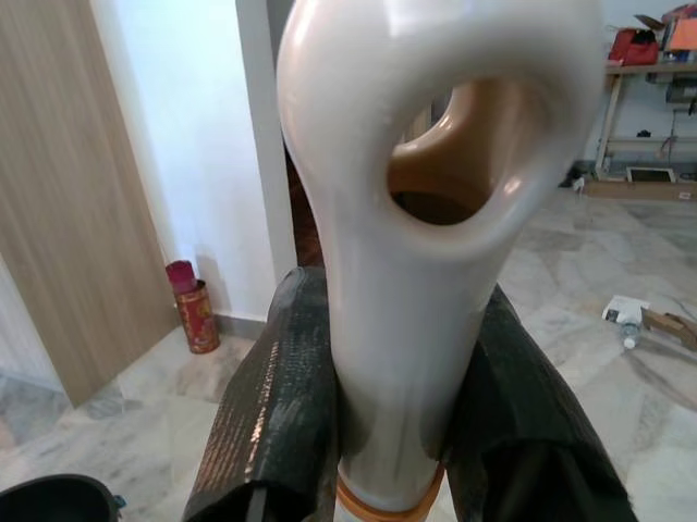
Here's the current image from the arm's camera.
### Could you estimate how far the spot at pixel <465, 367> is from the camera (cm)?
Maybe 6.4 cm.

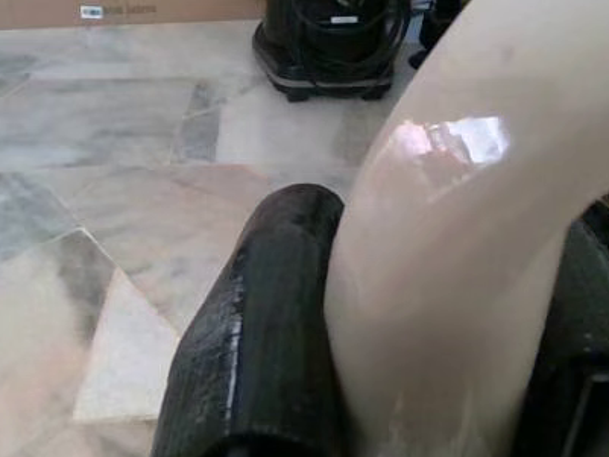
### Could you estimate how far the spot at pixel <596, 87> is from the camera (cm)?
Maybe 7.4 cm.

